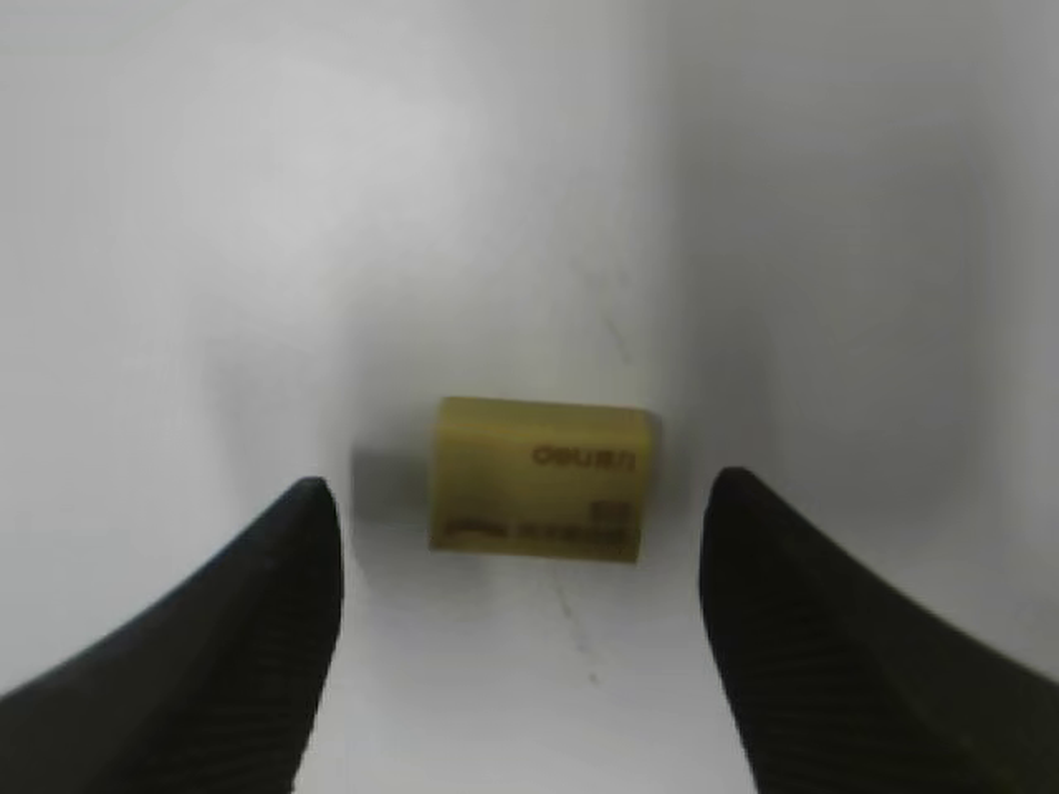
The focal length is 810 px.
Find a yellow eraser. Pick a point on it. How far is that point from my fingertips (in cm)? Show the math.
Where the fingertips would meet: pixel (525, 536), depth ≈ 12.1 cm
Yellow eraser: pixel (535, 478), depth ≈ 11.4 cm
Forward = object depth − fingertip depth = 11.4 − 12.1 = -0.7 cm
Right of the fingertips ≈ 0.1 cm
Down from the fingertips ≈ -1.0 cm
Distance = √(forward² + right² + down²) = √((-0.7)² + 0.1² + (-1.0)²) = 1.2 cm
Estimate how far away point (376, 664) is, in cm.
13.7
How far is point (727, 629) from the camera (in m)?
0.11
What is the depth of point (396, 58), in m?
0.11
